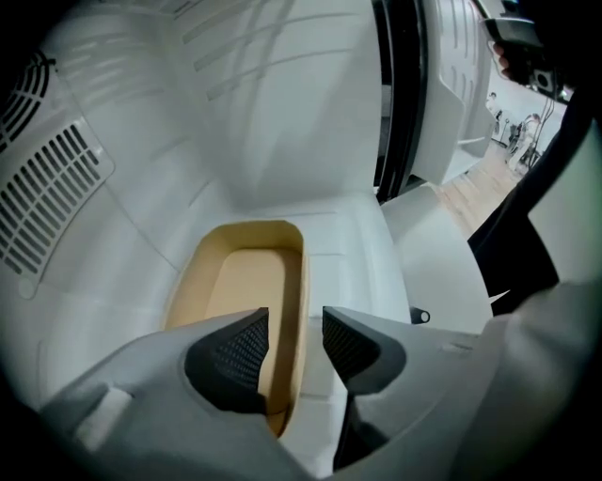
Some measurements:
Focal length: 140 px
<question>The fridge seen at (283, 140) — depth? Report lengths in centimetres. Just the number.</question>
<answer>15.0</answer>
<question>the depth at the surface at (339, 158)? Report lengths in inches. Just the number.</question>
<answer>6.4</answer>
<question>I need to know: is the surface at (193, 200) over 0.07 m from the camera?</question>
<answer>yes</answer>
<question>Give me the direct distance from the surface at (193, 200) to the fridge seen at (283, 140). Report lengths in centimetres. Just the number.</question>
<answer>12.6</answer>
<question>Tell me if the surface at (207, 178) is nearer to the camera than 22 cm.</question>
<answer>yes</answer>
